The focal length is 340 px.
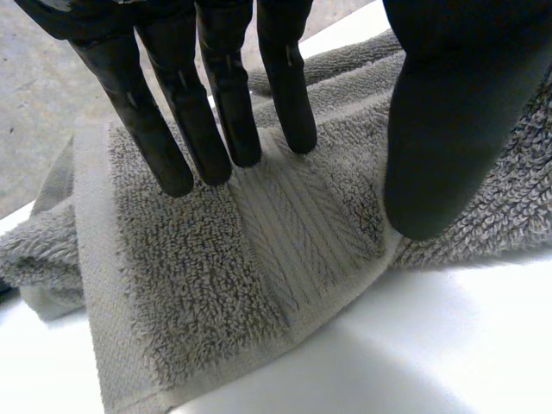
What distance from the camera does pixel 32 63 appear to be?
49.5cm

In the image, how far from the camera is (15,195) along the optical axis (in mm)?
514

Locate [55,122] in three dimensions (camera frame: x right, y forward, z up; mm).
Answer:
(-346, 525, 138)

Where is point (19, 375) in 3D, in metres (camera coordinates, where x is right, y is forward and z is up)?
(-0.130, 0.169, -0.083)

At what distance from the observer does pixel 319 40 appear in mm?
659

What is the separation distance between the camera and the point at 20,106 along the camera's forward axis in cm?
49.7

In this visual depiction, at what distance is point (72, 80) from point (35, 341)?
0.479m

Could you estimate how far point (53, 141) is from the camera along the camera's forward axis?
52.9 cm

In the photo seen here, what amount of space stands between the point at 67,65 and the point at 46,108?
0.074m

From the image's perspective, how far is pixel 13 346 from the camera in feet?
0.617

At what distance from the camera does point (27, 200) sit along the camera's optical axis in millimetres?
524

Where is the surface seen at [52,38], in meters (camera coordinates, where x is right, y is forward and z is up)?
(-0.336, 0.502, 0.257)

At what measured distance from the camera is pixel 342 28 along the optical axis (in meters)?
0.677

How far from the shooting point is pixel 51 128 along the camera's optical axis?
52.4 centimetres
